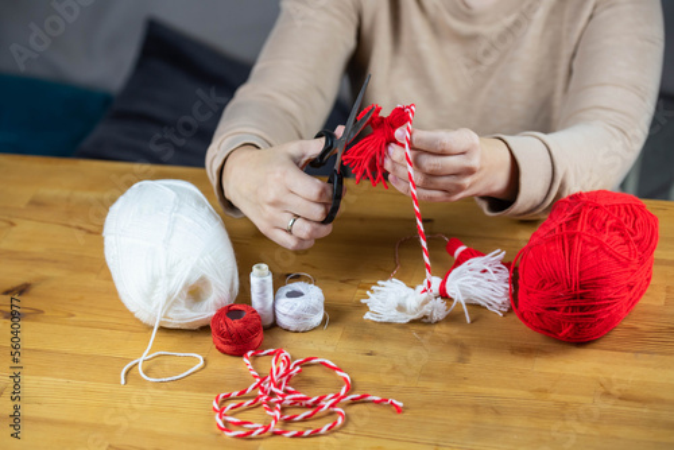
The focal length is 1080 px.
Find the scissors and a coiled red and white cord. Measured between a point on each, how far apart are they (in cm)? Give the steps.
Scissors: pixel (340, 150), depth ~ 100.7 cm
Coiled red and white cord: pixel (287, 398), depth ~ 92.8 cm
Gap across the image ~ 22.3 cm
Depth gap = 100.7 - 92.8 = 7.9 cm
Straight-line distance = sqrt(gap across the image**2 + depth gap**2) = sqrt(22.3**2 + 7.9**2) = 23.7 cm
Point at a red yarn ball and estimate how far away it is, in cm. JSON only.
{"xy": [585, 266], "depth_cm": 93.8}
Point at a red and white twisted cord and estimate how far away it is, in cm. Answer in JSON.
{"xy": [414, 196], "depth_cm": 98.1}
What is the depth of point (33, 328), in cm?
103.2
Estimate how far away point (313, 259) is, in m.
1.123
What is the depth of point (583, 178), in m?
1.103
